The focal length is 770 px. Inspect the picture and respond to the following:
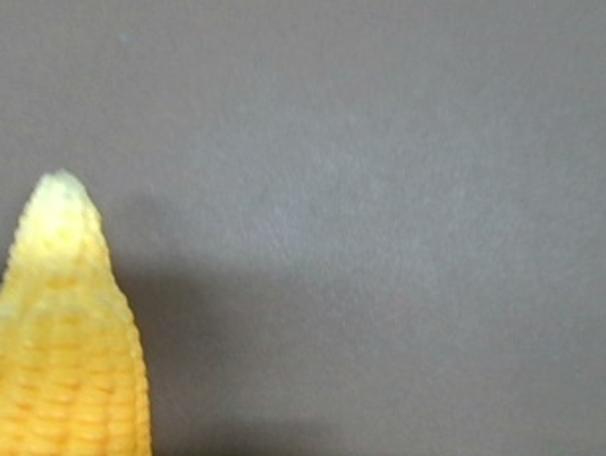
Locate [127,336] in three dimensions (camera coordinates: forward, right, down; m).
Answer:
(0.168, -0.039, 0.024)

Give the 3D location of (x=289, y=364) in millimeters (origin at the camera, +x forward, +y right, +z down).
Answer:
(205, -4, 36)

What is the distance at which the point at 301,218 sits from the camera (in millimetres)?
206

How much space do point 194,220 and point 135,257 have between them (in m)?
0.02

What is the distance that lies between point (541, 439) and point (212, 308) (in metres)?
0.10

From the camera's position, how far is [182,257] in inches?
7.96

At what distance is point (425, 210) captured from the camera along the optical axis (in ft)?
0.69

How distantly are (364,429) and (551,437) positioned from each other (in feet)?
0.17

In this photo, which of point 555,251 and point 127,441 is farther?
point 555,251

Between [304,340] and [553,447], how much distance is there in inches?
2.85

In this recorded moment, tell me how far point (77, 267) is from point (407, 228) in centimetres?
9.0

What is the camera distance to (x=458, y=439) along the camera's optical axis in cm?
21.0

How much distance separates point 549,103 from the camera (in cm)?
21.5

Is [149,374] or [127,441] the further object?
[149,374]

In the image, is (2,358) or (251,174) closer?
(2,358)

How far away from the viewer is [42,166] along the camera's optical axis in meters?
0.20

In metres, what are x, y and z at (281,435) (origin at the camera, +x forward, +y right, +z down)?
(0.204, -0.006, 0.055)

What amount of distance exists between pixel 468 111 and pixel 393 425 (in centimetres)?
8.7

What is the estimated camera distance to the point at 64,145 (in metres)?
0.20

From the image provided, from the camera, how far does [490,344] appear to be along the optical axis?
0.21 meters

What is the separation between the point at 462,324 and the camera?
21.1 cm
